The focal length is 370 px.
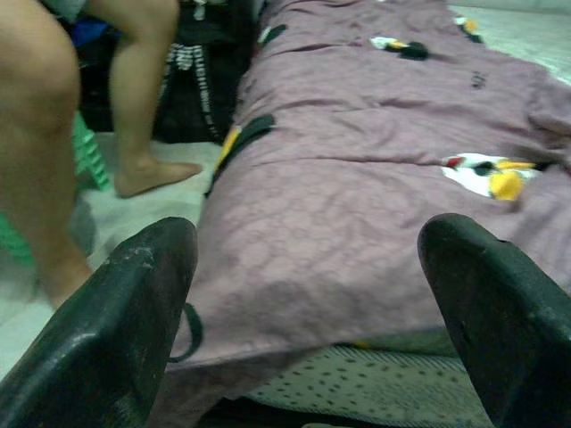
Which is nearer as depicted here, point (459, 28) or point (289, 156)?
point (289, 156)

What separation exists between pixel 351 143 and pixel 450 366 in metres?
0.24

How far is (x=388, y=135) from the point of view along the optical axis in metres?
0.42

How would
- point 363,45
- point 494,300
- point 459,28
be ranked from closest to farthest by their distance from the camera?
point 494,300
point 363,45
point 459,28

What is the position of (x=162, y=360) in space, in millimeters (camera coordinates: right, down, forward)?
(-27, 32, 79)

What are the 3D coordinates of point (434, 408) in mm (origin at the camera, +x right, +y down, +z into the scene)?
(148, 194, 361)

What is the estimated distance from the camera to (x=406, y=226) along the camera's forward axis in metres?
0.28

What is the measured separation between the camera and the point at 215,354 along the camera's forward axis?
9.73 inches

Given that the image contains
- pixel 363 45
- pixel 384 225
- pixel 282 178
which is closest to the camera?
pixel 384 225

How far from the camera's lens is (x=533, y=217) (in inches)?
9.82

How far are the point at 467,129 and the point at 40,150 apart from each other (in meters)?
0.57

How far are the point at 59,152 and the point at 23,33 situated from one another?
16.5 centimetres

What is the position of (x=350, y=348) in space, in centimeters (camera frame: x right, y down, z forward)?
(5.3, 11.1, 30.2)

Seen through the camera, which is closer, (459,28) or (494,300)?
(494,300)

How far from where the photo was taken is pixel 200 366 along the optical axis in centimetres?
25.1

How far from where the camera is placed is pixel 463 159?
1.222ft

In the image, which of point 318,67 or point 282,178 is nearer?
point 282,178

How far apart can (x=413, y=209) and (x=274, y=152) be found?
0.524ft

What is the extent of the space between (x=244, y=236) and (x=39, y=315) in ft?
2.21

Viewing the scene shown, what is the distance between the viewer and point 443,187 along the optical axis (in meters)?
0.33

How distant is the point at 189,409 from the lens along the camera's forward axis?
313mm

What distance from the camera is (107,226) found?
890mm

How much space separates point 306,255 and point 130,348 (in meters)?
0.20
